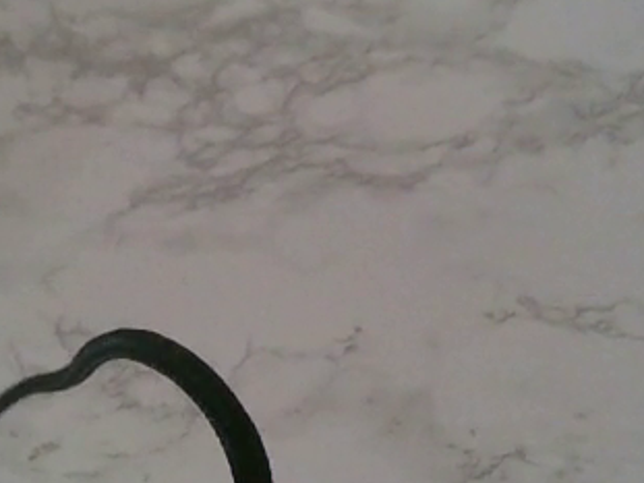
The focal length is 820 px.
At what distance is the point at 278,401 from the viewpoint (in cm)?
38.0

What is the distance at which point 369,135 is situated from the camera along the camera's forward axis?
0.46 metres

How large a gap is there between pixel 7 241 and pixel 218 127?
0.426 feet

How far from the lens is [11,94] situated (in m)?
0.45

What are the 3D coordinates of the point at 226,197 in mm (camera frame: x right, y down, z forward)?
(-51, -23, 431)

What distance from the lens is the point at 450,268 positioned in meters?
0.42

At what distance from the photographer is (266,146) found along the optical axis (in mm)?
449

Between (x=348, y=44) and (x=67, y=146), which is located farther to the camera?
(x=348, y=44)

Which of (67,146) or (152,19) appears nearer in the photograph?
(67,146)

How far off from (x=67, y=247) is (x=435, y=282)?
0.19 meters

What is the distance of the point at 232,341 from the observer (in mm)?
392

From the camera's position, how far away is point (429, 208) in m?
0.44

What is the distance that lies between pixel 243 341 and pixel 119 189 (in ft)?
0.35

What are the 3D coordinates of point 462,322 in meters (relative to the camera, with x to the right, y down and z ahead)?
(0.069, 0.040, 0.410)

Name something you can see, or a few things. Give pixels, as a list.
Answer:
- black lace [135,353]

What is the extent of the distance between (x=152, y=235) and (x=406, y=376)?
0.15 meters

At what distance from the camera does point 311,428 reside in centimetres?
37.6

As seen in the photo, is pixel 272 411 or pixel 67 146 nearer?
pixel 272 411
